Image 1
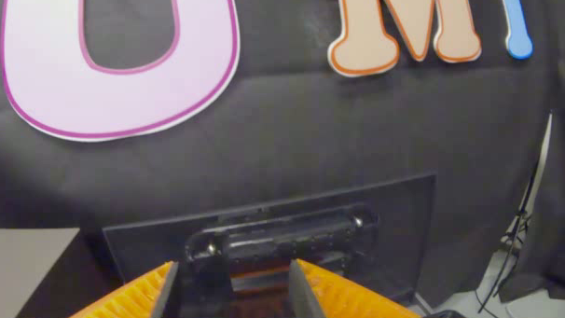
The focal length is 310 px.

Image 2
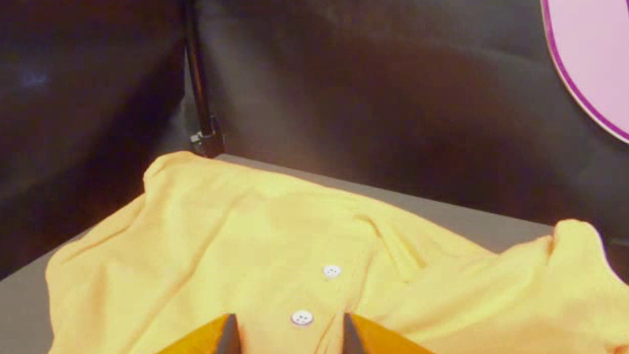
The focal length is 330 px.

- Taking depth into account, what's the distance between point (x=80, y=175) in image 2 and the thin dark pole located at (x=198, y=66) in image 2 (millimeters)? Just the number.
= 167
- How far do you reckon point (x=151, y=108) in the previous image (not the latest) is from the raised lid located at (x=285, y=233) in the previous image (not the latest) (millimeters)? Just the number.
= 191
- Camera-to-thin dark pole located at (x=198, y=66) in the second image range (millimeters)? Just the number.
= 302
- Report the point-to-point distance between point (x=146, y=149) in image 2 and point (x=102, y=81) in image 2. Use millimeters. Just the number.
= 92
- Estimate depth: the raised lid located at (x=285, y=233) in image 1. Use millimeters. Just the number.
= 286
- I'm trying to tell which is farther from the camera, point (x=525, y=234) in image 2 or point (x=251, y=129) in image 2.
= point (x=251, y=129) in image 2
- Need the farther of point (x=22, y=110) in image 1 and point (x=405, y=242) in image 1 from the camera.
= point (x=405, y=242) in image 1
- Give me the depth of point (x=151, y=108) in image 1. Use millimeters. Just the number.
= 275
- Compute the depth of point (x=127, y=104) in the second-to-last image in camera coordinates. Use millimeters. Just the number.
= 266
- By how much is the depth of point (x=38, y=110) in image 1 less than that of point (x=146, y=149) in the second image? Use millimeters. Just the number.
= 70
